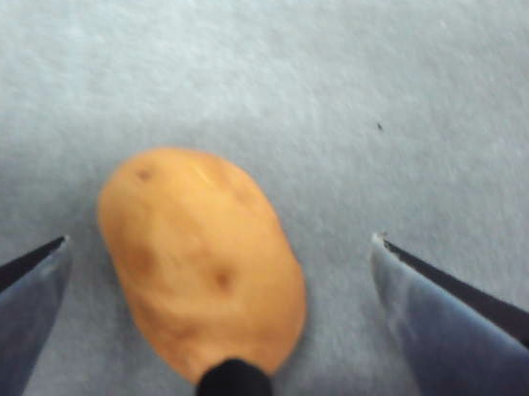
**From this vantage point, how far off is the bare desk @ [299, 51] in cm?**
24.1 cm

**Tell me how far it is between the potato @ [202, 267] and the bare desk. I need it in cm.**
15.3 cm

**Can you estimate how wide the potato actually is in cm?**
5.7 cm

